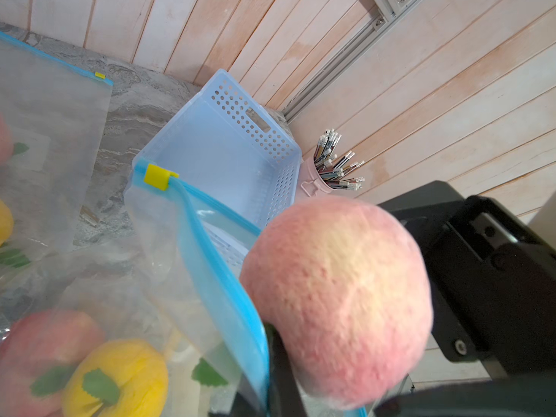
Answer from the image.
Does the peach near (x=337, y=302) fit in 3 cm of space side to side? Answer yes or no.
no
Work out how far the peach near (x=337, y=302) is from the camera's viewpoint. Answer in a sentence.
Along the camera's viewing axis, the peach near (x=337, y=302) is 7.5 cm out.
